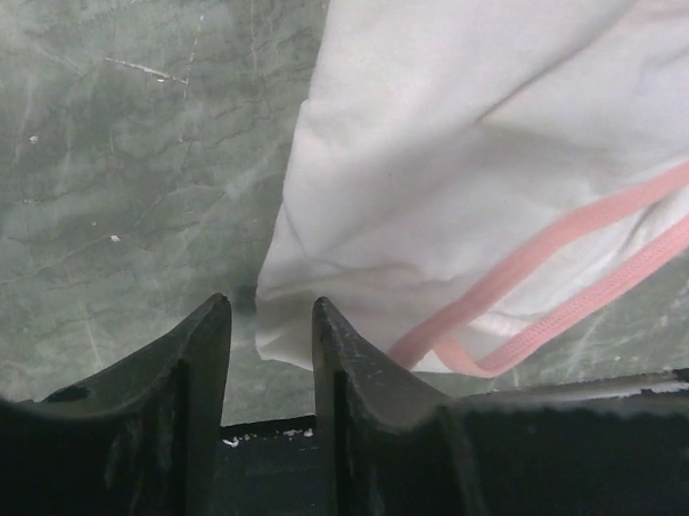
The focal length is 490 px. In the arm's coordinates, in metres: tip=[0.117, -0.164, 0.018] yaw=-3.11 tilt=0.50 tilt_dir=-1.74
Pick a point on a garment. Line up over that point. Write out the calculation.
Garment: at (534, 137)
Going straight down, the gripper lands at: (267, 283)
Error right in the image ≈ 0.076 m
Error up in the image ≈ 0.049 m
Image right, in the arm's axes = (cos(yaw), sin(yaw)) = (cos(-3.11), sin(-3.11)) = (-1.000, -0.032)
Image up, in the arm's axes = (-sin(yaw), cos(yaw)) = (0.032, -1.000)
Move = error right · image right + error up · image up = 0.076 · (-1.000, -0.032) + 0.049 · (0.032, -1.000) = (-0.074, -0.051) m
Target = tip + move = (0.117, -0.164) + (-0.074, -0.051) = (0.043, -0.215) m
Distance to move = √((-0.074)² + (-0.051)²) = 0.090 m
Lined up to begin with (within 0.02 m)? 0.090 ≥ 0.02, so no
